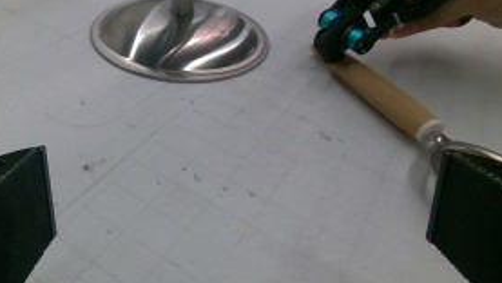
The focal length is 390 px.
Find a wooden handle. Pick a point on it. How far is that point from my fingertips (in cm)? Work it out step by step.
Where the fingertips would meet: at (234, 167), depth ≈ 11.4 cm
Wooden handle: at (388, 100), depth ≈ 26.5 cm
Ahead = object depth − fingertip depth = 26.5 − 11.4 = 15.1 cm
Right of the fingertips ≈ 11.7 cm
Down from the fingertips ≈ -3.5 cm
Straight-line distance = √(ahead² + right² + down²) = √(15.1² + 11.7² + (-3.5)²) = 19.4 cm
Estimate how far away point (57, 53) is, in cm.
29.8
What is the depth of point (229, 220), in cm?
19.6
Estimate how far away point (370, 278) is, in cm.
17.9
